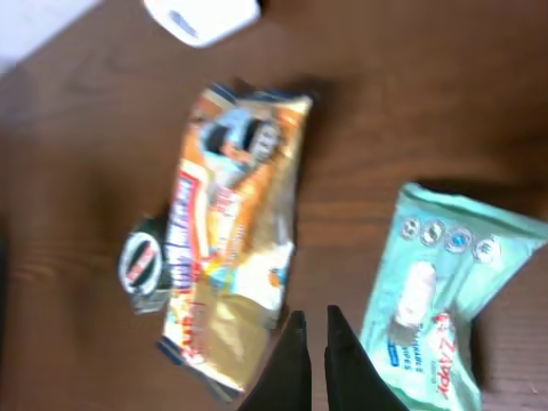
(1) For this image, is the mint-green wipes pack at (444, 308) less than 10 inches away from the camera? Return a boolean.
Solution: True
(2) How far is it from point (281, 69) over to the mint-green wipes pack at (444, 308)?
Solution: About 8.5 inches.
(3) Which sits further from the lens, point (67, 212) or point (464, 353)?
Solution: Point (67, 212).
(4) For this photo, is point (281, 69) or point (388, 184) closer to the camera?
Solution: Point (388, 184).
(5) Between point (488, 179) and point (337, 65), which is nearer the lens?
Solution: Point (488, 179).
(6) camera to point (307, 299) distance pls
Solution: About 10.1 inches.
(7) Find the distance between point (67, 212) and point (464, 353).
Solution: About 17.9 inches.
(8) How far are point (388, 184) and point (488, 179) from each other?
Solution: About 2.3 inches.
